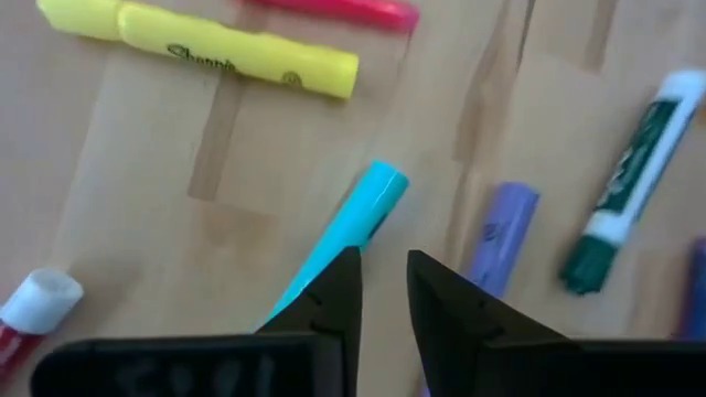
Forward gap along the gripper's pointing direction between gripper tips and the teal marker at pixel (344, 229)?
33 millimeters in the pointing direction.
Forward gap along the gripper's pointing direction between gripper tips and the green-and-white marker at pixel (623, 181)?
62 millimeters in the pointing direction.
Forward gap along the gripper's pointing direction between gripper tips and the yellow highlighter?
51 millimeters in the pointing direction.
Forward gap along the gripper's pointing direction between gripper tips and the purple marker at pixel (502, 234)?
42 millimeters in the pointing direction.
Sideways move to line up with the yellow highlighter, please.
62 millimeters to the left or so.
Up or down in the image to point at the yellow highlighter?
Go up to aim at the yellow highlighter.
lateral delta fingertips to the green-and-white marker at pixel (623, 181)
Roughly 115 millimeters to the right for the green-and-white marker at pixel (623, 181).
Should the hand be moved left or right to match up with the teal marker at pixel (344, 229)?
Left for the teal marker at pixel (344, 229).
